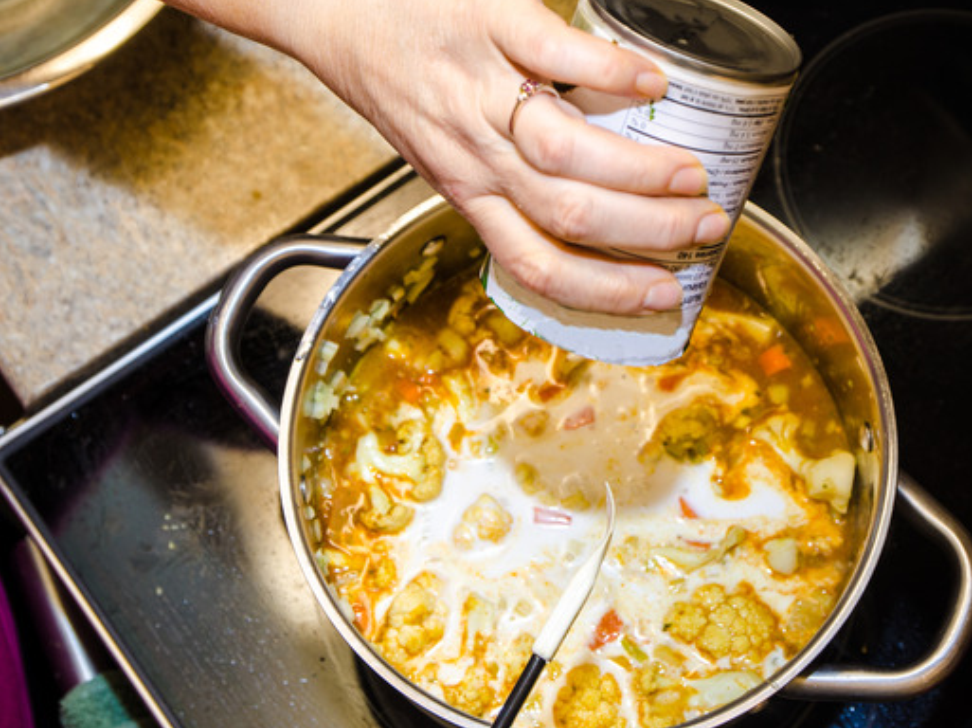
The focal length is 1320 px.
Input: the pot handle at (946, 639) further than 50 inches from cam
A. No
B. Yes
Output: A
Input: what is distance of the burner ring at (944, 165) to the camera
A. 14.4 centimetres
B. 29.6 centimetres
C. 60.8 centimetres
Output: C
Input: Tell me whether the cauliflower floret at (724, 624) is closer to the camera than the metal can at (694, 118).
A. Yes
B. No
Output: B
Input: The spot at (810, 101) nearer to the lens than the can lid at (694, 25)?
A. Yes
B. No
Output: B
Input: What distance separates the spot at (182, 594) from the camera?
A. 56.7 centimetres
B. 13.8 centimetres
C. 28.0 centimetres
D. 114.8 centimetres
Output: A
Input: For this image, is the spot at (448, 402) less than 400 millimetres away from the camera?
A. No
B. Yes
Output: A
